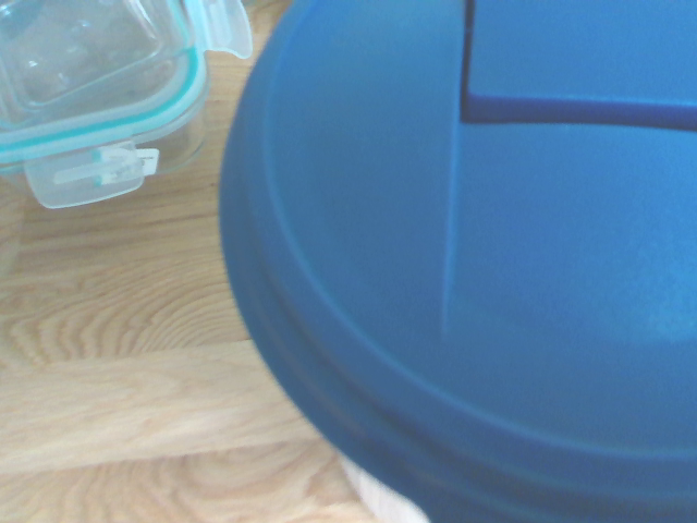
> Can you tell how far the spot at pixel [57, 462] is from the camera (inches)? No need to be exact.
12 in
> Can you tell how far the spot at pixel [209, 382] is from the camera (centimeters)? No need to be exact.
31 cm
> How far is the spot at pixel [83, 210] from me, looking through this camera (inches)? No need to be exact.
14 in
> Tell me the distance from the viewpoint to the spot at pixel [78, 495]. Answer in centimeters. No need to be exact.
29 cm
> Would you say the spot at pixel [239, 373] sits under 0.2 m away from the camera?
No
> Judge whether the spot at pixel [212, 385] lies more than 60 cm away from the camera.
No
